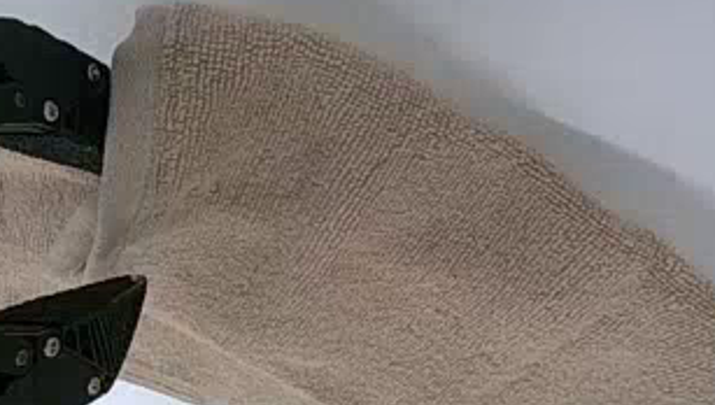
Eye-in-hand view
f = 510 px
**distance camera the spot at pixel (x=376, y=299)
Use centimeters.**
22.6 cm

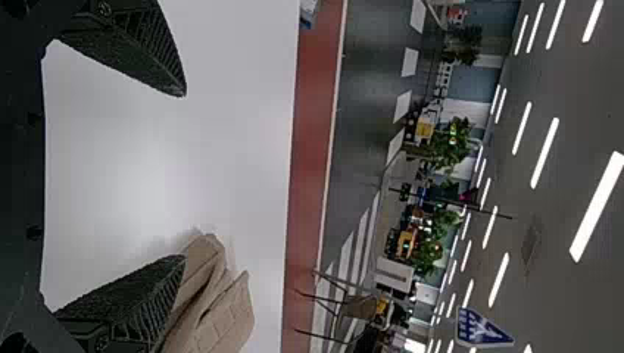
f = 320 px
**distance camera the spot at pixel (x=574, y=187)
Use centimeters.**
415.1 cm

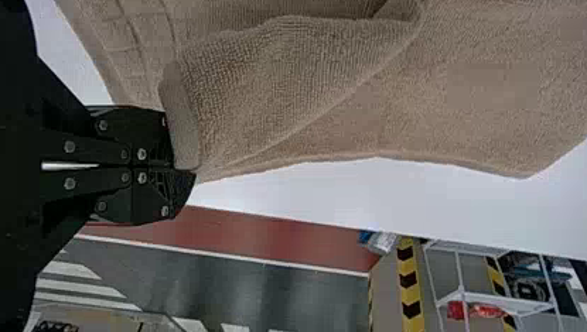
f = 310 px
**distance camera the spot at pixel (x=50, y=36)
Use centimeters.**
28.0 cm

